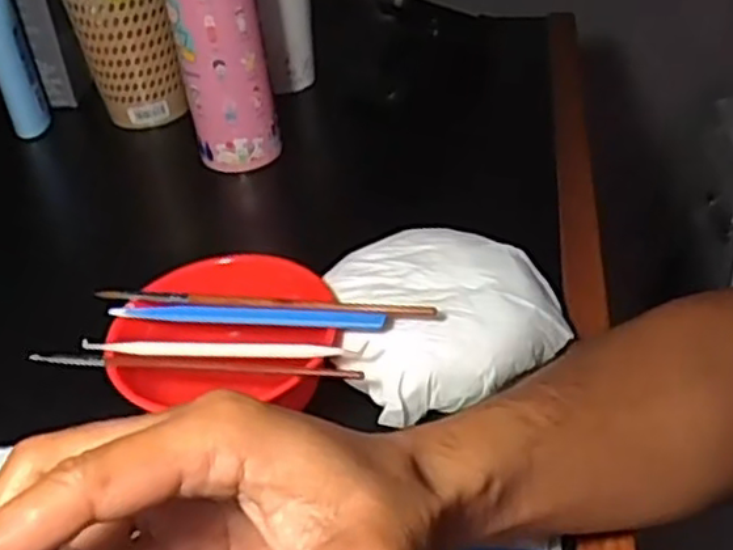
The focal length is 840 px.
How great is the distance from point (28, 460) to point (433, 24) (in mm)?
541

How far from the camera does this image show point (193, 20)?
551mm

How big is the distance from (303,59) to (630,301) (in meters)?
0.668

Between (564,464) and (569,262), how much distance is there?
0.750 ft

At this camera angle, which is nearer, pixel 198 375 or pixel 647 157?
pixel 198 375

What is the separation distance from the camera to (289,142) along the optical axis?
747 millimetres

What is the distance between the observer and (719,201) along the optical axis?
103.9 centimetres

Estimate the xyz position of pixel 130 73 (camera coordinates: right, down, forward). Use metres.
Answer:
(-0.187, -0.160, 0.658)

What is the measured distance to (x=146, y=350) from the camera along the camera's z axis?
40.4cm

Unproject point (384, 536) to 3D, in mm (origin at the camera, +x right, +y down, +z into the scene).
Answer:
(5, 70, 229)

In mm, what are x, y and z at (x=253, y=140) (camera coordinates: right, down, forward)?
(-83, -99, 612)

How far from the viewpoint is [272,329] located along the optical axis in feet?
1.353

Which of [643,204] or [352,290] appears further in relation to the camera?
[643,204]

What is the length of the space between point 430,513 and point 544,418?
0.244 feet

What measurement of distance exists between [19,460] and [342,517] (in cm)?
9.6

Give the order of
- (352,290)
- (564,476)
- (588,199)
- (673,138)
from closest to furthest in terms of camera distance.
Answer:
(564,476) → (352,290) → (588,199) → (673,138)

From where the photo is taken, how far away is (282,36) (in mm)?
678

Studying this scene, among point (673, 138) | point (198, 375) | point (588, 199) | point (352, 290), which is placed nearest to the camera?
point (198, 375)

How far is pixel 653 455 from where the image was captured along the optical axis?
33.4cm

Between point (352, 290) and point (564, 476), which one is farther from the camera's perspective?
point (352, 290)

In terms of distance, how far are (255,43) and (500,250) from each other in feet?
0.780

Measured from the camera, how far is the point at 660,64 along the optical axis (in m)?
1.116

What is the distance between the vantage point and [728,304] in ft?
1.264
